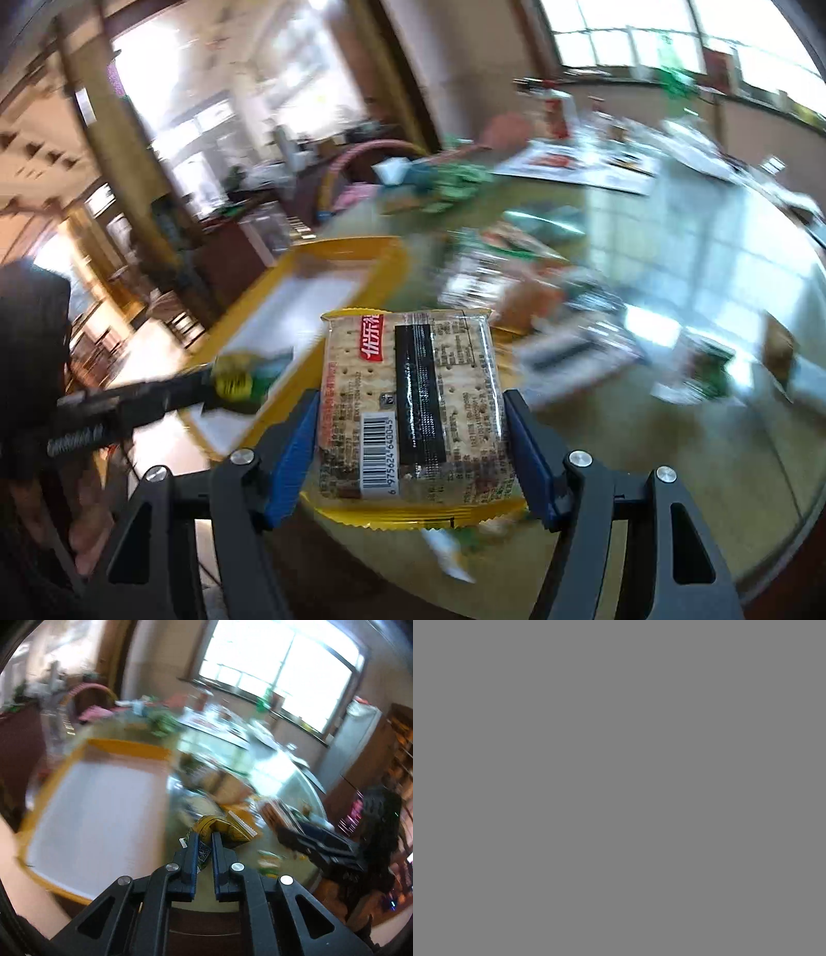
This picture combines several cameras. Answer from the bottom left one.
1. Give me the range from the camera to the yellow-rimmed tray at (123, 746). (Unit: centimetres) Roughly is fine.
That's 32 centimetres.
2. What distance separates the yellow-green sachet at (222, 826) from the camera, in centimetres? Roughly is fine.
It's about 12 centimetres away.
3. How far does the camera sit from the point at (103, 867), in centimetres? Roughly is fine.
Depth: 18 centimetres.
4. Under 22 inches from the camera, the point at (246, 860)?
Yes.
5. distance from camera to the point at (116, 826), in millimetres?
It's 225 millimetres away.
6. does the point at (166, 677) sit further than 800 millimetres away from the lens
Yes.
